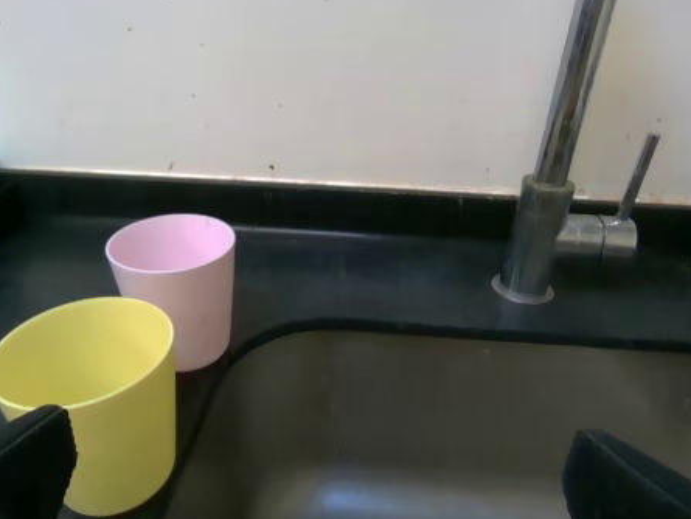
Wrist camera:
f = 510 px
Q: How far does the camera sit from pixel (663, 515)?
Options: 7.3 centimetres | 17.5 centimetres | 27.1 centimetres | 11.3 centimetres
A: 7.3 centimetres
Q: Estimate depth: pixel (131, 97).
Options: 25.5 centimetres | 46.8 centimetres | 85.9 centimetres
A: 46.8 centimetres
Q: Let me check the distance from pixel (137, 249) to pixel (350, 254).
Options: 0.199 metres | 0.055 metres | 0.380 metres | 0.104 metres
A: 0.199 metres
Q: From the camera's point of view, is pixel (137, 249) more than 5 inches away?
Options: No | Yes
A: Yes
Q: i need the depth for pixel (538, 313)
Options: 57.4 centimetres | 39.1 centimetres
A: 39.1 centimetres
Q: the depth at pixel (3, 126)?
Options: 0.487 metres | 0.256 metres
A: 0.487 metres
